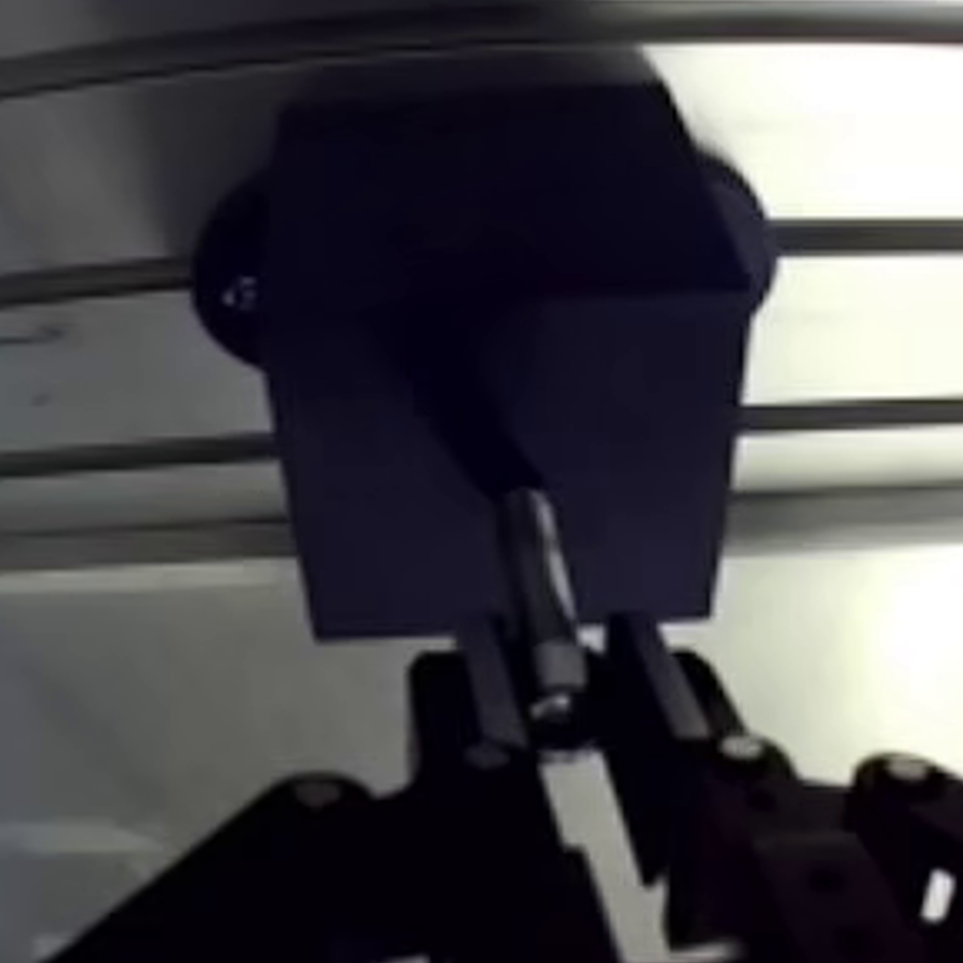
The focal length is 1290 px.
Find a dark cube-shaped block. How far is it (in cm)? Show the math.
Position in the image: (491, 334)
Edge pixels: (262, 373), (745, 345)
Apparent size = sqrt((745 - 262)**2 + (373 - 345)**2) = 484 px
True size ~ 7.4 cm
Depth = focal length * true size / apparent size = 1290 * 7.4 / 484 = 19.7 cm
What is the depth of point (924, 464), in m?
0.29
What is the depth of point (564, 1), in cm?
22.0
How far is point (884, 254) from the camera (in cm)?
25.2
